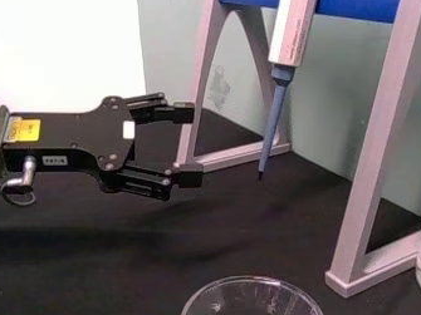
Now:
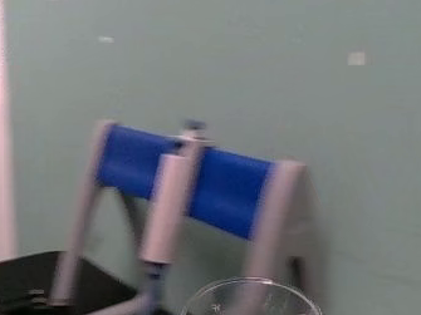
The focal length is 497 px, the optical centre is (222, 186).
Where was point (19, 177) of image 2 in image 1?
[147, 40]
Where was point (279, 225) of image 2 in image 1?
out of view
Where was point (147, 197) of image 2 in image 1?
[273, 5]
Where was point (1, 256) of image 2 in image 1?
hidden
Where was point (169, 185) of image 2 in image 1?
out of view
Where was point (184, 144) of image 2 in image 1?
out of view
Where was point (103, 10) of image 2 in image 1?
out of view
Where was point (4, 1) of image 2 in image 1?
out of view
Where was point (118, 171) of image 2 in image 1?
out of view
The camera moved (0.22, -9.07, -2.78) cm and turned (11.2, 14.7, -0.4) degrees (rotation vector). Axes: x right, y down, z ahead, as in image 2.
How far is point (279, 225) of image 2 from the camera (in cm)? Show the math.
Same point in image 1: out of view, so can't triangulate
Depth by eye ≈ 39.4 cm
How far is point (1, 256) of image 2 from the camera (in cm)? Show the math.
Same point in image 1: hidden, so can't triangulate
Depth by eye ≈ 111.4 cm
